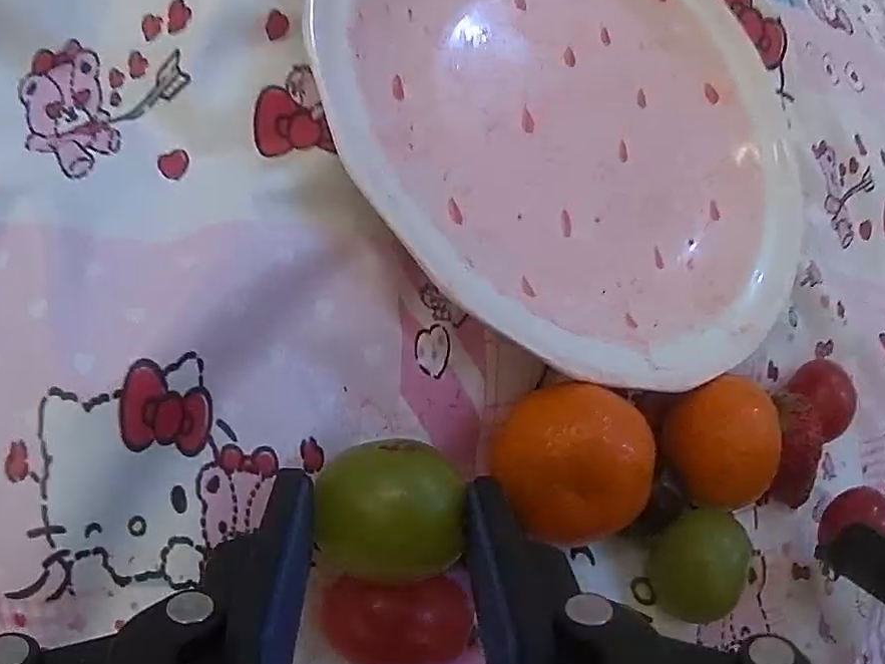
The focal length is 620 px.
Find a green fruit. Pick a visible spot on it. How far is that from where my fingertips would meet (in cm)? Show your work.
Where the fingertips would meet: pixel (384, 496), depth ~ 13.1 cm
Green fruit: pixel (390, 500), depth ~ 11.2 cm
Ahead = object depth - fingertip depth = 11.2 - 13.1 = -1.9 cm
Right of the fingertips ~ 0.1 cm
Down from the fingertips ~ -0.4 cm
Straight-line distance = sqrt(ahead**2 + right**2 + down**2) = sqrt((-1.9)**2 + 0.1**2 + (-0.4)**2) = 1.9 cm
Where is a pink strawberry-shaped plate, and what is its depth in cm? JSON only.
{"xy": [545, 101], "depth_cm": 19.6}
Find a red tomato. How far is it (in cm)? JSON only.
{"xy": [379, 627], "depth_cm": 12.6}
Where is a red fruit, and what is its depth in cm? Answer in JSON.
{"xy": [824, 382], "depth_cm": 19.2}
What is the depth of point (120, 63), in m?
0.15
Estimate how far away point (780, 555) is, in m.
0.18
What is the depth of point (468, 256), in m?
0.17
